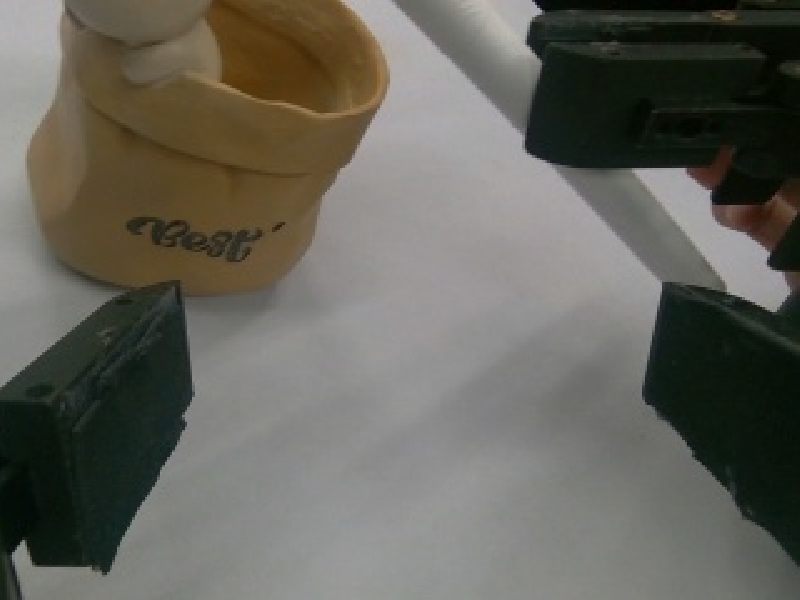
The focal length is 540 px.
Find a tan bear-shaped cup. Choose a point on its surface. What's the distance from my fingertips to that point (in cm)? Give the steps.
Where the fingertips would meet: pixel (411, 331), depth ≈ 11.2 cm
Tan bear-shaped cup: pixel (188, 158), depth ≈ 12.1 cm
Forward = object depth - fingertip depth = 12.1 - 11.2 = 0.9 cm
Right of the fingertips ≈ -4.9 cm
Down from the fingertips ≈ -3.8 cm
Total distance = √(forward² + right² + down²) = √(0.9² + (-4.9)² + (-3.8)²) = 6.3 cm
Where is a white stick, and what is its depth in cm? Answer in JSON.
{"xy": [463, 26], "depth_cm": 10.1}
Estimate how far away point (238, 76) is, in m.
0.173
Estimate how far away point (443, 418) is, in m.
0.185
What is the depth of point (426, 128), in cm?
29.5
